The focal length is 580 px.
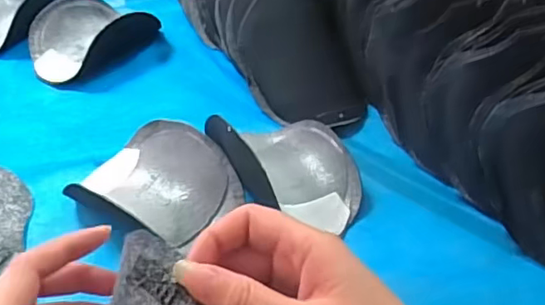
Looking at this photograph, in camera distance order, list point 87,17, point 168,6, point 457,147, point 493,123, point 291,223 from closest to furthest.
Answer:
point 291,223 → point 493,123 → point 457,147 → point 87,17 → point 168,6

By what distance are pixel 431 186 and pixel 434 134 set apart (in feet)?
0.15

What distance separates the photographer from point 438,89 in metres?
0.42

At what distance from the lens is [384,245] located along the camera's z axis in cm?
42.0

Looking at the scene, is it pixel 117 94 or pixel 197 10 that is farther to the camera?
pixel 197 10

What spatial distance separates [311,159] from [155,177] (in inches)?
4.85

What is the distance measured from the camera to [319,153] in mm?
465

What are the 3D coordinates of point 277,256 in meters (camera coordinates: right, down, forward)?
(0.002, 0.048, 0.269)

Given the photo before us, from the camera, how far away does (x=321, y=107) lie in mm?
543

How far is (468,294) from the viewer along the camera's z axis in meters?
0.39

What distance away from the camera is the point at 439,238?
0.42 meters

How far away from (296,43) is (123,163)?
19.4 cm

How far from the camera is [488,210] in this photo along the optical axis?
1.404 ft

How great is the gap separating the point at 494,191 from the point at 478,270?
5.6 cm

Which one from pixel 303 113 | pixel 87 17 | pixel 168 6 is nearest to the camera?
pixel 303 113

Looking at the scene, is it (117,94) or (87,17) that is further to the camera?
(87,17)

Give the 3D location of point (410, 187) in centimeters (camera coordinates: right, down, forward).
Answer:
(11.0, 2.8, 46.3)

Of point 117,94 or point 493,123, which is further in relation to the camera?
point 117,94

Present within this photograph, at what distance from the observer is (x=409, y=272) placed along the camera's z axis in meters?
0.40

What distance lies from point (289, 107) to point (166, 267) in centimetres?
30.4

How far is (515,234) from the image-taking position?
1.342ft

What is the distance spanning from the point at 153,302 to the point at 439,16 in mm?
287

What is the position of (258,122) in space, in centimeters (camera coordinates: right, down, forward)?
(-1.2, -2.7, 52.6)
